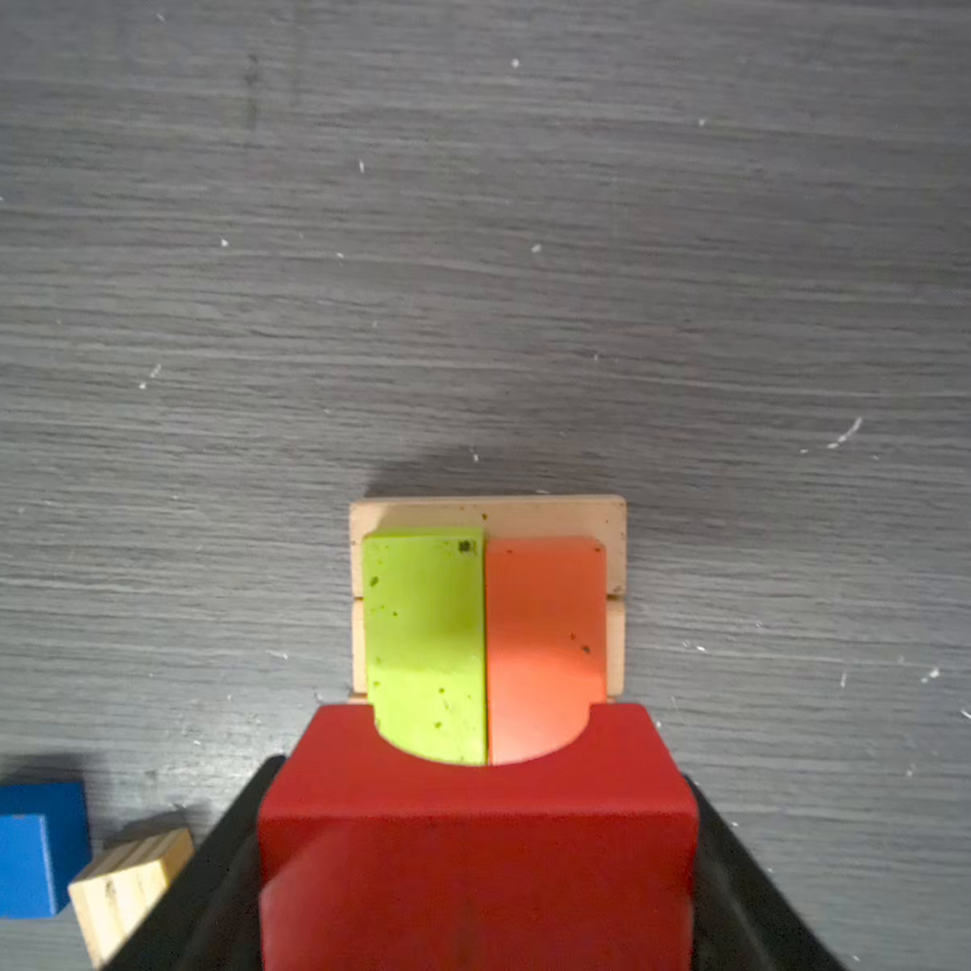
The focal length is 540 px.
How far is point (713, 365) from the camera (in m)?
0.154
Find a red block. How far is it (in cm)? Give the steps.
Pixel: (425, 864)
Edges: (259, 837), (696, 837)
Size in the image = 696 - 259 = 437 px
Actual size ≈ 5.8 cm
Depth = focal length * actual size / size in the image = 540 * 5.8 / 437 = 7.2 cm
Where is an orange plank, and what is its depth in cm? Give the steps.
Pixel: (543, 574)
Edges: (486, 650), (606, 649)
Size in the image = sqrt((606 - 486)^2 + (650 - 649)^2) = 120 px
Actual size ≈ 2.9 cm
Depth = focal length * actual size / size in the image = 540 * 2.9 / 120 = 13.1 cm
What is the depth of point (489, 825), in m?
0.072
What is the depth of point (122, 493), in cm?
16.2
